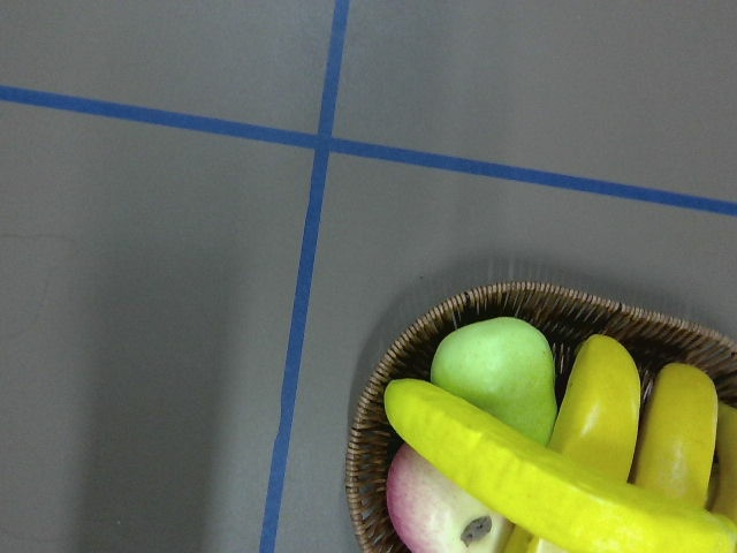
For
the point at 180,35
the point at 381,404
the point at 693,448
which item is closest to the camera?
the point at 693,448

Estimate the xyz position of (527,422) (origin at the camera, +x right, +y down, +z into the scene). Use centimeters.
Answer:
(9.3, 8.7, 31.2)

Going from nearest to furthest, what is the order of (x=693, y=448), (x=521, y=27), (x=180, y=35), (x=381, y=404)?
(x=693, y=448) < (x=381, y=404) < (x=180, y=35) < (x=521, y=27)

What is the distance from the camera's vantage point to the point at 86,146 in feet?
1.18

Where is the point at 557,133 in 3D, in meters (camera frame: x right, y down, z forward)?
(0.140, -0.105, 0.394)

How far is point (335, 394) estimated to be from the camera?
371 millimetres

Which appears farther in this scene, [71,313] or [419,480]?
[71,313]

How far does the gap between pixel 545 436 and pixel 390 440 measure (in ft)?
0.33

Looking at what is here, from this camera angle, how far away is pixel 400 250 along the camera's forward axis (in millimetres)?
380

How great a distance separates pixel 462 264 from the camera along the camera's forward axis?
38.4 cm

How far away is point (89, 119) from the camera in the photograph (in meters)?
0.36

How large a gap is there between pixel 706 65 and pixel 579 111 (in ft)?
0.36

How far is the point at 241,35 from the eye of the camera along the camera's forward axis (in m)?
0.37

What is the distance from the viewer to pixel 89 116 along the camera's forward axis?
1.187ft

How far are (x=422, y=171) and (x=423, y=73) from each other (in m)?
0.07

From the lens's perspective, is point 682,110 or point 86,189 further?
point 682,110

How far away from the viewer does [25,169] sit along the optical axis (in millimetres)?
356

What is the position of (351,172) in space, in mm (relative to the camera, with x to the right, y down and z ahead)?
(-12, -73, 378)

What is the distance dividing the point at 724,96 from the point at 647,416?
266 millimetres

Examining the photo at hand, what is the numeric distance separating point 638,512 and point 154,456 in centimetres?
29.1

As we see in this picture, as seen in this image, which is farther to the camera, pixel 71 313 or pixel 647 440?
pixel 71 313

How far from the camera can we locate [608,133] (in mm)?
398

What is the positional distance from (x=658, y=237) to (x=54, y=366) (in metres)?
0.44
